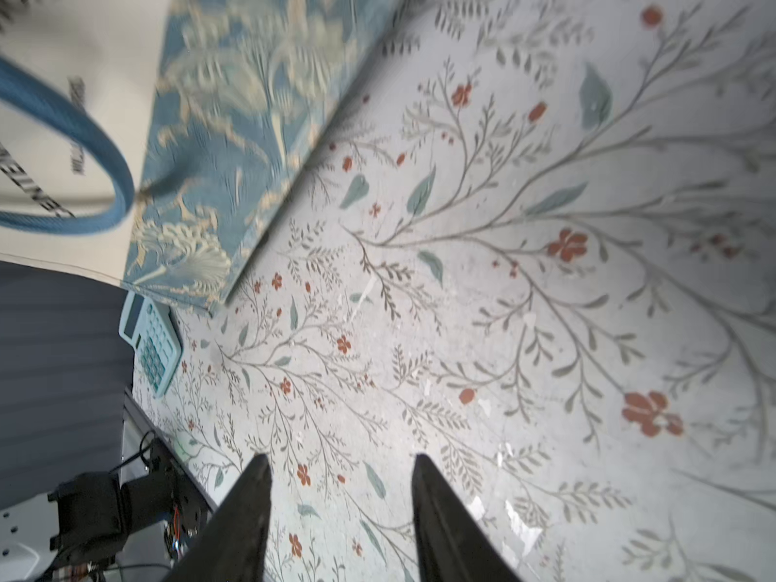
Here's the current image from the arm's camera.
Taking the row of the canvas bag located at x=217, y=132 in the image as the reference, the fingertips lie below it.
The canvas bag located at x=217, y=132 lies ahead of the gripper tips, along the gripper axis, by 18.5 cm.
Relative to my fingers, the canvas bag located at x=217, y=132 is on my left.
